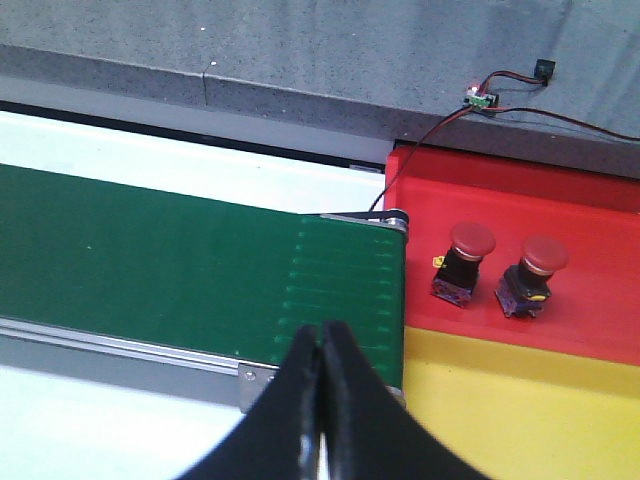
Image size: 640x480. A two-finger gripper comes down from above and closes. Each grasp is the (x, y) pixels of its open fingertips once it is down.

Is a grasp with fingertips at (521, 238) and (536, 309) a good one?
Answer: Yes

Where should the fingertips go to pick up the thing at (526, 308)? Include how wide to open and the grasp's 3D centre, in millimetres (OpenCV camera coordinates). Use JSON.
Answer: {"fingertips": [[500, 256], [566, 291]], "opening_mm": 60, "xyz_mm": [189, 39, 433]}

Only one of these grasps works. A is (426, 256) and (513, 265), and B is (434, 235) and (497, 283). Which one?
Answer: B

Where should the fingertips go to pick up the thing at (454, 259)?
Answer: [[431, 246], [497, 273]]

